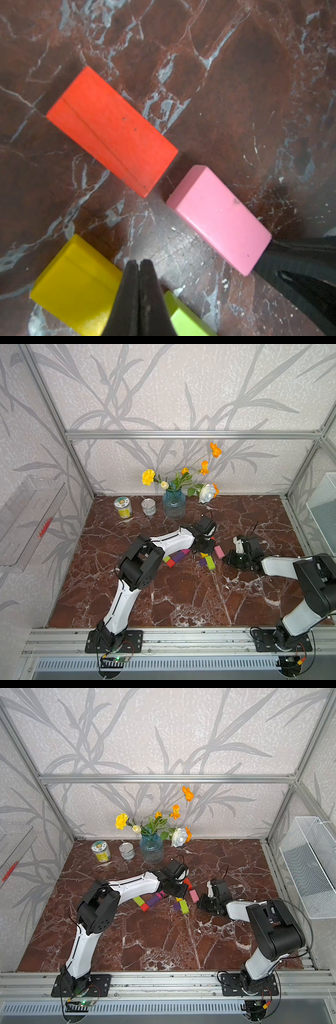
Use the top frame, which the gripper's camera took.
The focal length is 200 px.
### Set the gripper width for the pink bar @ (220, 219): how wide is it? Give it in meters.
0.029 m

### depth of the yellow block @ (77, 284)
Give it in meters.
0.094 m

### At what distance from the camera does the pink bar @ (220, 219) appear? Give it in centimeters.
11.0 cm

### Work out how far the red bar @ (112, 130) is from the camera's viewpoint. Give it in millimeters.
95 mm

